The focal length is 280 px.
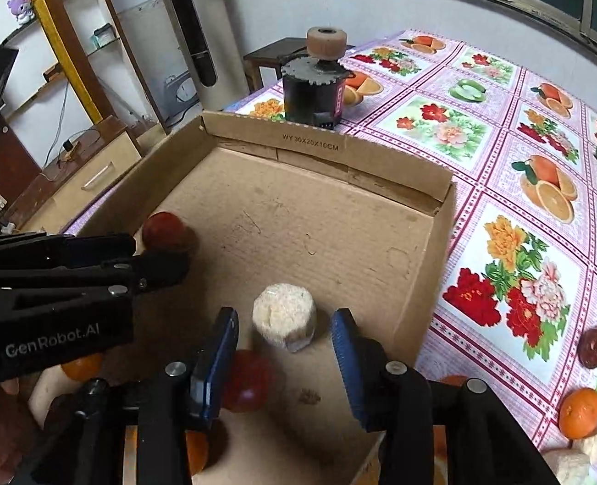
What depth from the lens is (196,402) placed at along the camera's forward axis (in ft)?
0.213

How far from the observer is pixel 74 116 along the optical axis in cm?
128.0

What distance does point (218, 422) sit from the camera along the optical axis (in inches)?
4.61

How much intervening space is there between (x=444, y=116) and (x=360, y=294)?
223 mm

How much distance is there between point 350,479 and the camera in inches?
3.86

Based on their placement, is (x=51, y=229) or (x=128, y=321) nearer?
(x=128, y=321)

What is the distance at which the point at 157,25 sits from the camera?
51.18 inches

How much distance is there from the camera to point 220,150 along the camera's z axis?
0.776 feet

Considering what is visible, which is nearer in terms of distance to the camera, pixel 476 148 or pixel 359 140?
pixel 359 140

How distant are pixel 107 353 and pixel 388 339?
16.8 centimetres

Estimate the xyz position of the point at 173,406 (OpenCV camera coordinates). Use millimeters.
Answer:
(-32, 43, 59)

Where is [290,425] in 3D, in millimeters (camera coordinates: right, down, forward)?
(-3, 88, 116)

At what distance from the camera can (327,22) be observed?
45.20 inches

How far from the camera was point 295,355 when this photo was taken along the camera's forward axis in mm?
136

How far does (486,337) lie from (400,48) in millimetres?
443

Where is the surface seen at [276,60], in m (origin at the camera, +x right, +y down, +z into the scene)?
(-0.093, -0.849, 1.122)

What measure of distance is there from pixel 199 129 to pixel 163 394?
0.703 ft

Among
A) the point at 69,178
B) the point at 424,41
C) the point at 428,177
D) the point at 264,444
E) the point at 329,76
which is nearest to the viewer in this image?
the point at 264,444

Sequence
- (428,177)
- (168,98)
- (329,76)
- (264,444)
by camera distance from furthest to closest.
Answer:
1. (168,98)
2. (329,76)
3. (428,177)
4. (264,444)

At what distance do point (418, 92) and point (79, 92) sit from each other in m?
1.910

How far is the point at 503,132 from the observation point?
227mm

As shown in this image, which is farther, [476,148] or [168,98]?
[168,98]

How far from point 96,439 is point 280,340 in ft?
0.281
